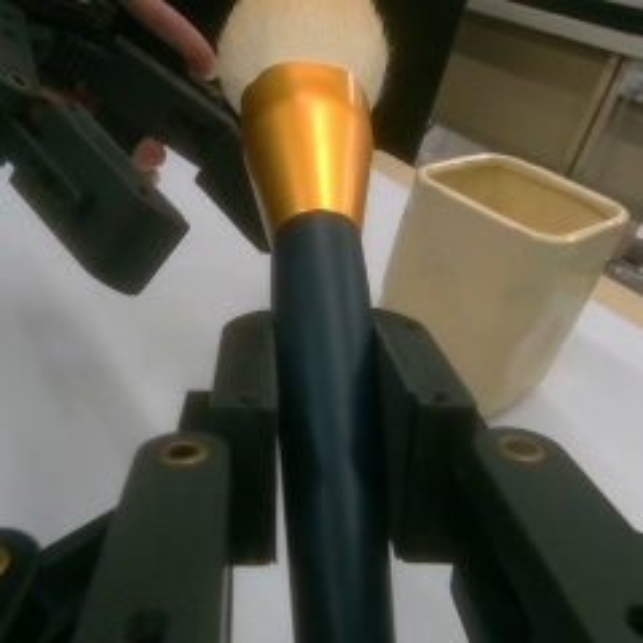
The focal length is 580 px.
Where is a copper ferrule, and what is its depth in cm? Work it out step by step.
Pixel: (304, 108)
Edge pixels: (245, 147), (371, 143)
Apparent size = sqrt((371 - 245)**2 + (147 - 143)**2) = 126 px
Physical size ~ 2.4 cm
Distance = focal length * physical size / apparent size = 580 * 2.4 / 126 = 11.0 cm
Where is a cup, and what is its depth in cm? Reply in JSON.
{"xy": [510, 234], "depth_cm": 23.4}
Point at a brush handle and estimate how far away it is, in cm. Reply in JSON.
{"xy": [320, 293], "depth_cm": 9.0}
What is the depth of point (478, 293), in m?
0.25
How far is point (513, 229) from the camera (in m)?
0.23
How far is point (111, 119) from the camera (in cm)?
19.8
